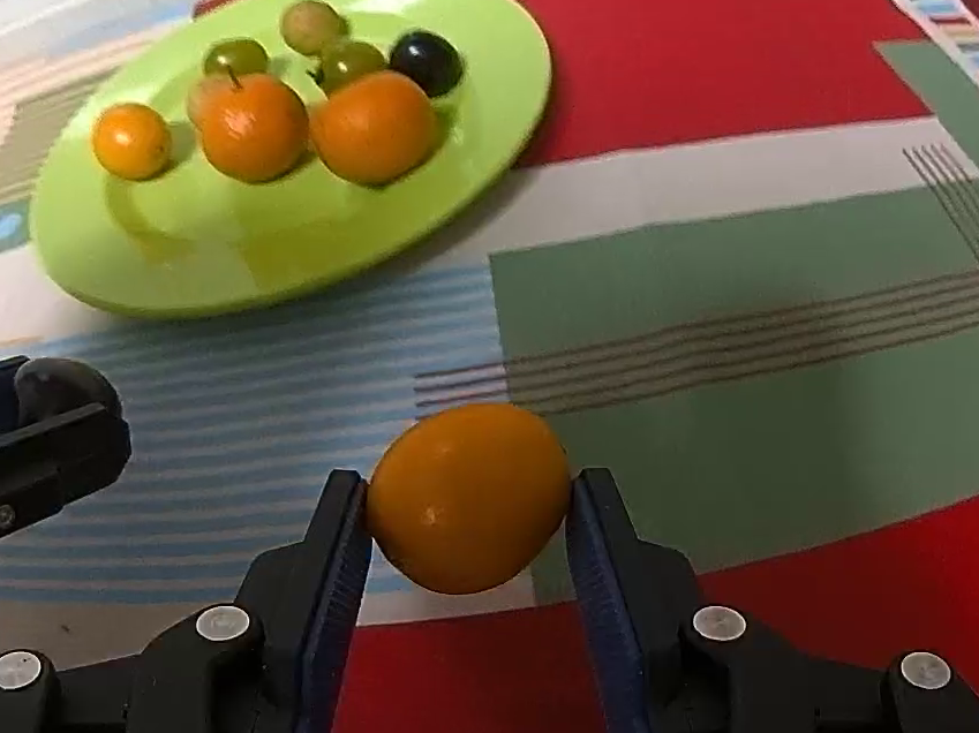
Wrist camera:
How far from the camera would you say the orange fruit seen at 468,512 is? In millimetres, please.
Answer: 105 mm
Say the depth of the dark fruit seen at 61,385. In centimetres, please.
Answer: 13.8 cm
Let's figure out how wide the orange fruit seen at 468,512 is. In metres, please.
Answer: 0.034 m
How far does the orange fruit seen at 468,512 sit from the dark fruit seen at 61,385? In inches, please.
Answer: 3.8 in
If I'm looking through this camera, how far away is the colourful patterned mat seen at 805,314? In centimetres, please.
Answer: 18.5 cm
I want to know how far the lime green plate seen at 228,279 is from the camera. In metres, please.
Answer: 0.206 m
